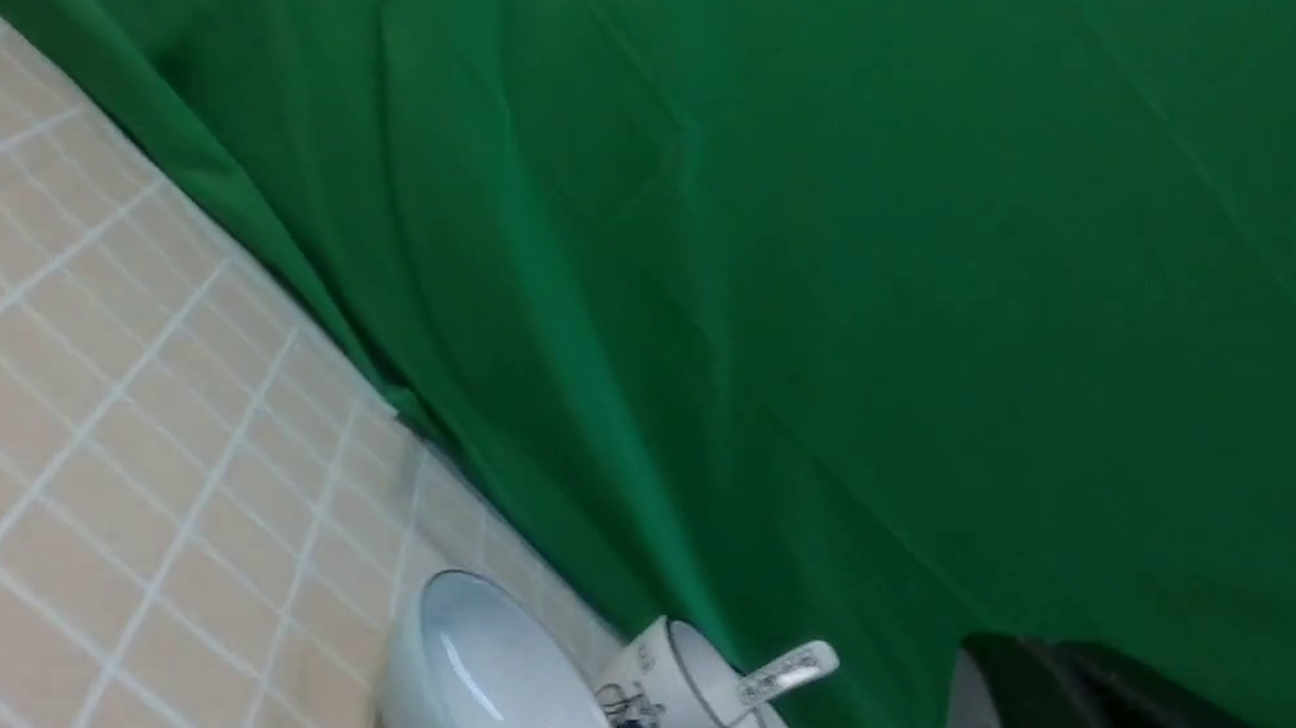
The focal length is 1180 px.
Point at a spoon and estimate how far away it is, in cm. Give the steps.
Position in the image: (805, 661)
Opposite edges: (737, 700), (833, 649)
Size in the image = sqrt((833 - 737)^2 + (700 - 649)^2) = 109 px
Physical size: about 5.2 cm
Distance from the camera = focal length * physical size / size in the image = 1180 * 5.2 / 109 = 56.3 cm
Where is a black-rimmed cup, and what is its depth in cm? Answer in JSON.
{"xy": [671, 678], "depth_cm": 50.3}
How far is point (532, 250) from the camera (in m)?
0.637
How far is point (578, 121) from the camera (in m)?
0.617
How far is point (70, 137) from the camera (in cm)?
51.9
